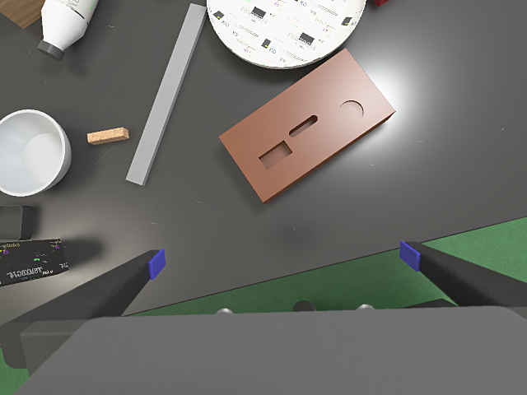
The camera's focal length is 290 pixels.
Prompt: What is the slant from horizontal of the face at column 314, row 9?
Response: 0°

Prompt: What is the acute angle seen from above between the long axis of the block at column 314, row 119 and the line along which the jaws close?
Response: 32°

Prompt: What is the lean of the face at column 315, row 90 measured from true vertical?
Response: 90°

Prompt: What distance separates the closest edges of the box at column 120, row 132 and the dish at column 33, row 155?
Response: 0.024 m

